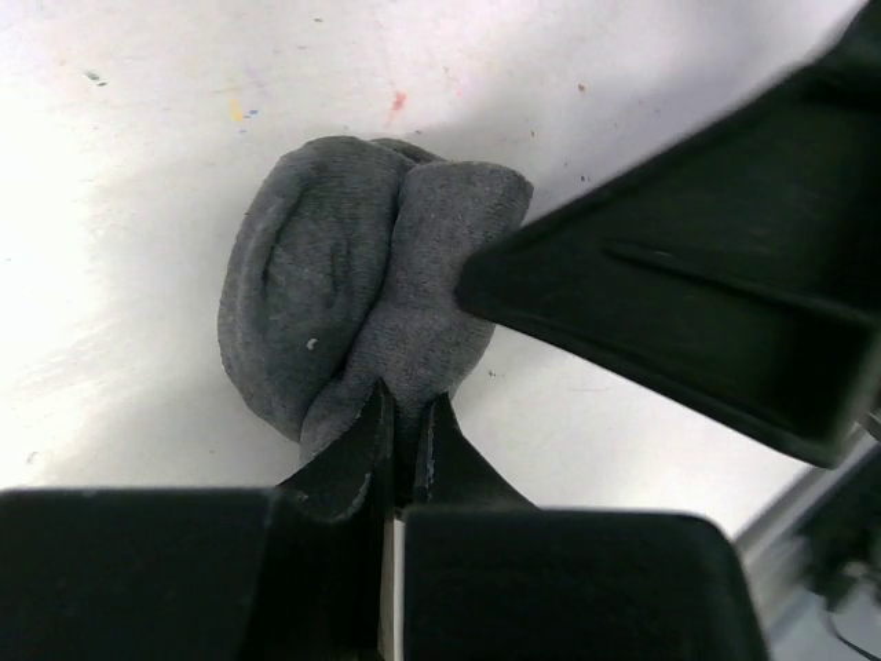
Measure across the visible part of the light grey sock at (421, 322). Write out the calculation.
Actual size ≈ 3.0 cm
Edges: (377, 303), (483, 348)
Apparent size = √((483 − 377)² + (348 − 303)²) = 115 px
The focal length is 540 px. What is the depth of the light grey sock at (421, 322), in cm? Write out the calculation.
Distance = focal length × actual size / apparent size = 540 × 3.0 / 115 = 14.1 cm
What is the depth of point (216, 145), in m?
0.140
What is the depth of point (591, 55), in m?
0.194
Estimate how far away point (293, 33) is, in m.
0.145
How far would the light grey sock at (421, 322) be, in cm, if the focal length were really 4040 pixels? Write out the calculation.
Distance = focal length × actual size / apparent size = 4040 × 3.0 / 115 = 105.4 cm
